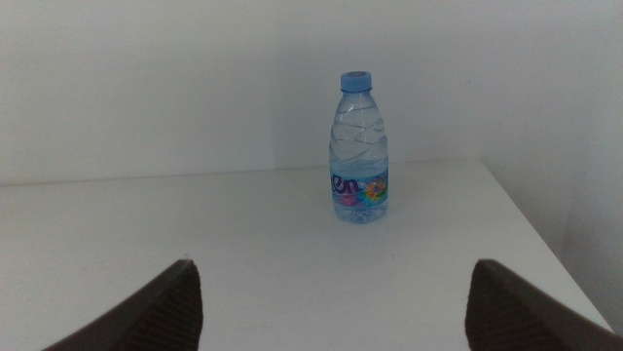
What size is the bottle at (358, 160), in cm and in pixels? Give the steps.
True size ≈ 16.6 cm
Edge pixels: (358, 71), (358, 222)
Size in the image = 222 - 71 = 151 px
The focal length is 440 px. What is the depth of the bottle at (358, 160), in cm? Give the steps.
Depth = focal length × true size / size in the image = 440 × 16.6 / 151 = 48.4 cm
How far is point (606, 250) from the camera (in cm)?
57.9
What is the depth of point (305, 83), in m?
0.60
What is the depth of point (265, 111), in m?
0.62
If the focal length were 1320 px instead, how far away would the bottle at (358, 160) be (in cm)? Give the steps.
Depth = focal length × true size / size in the image = 1320 × 16.6 / 151 = 145.1 cm
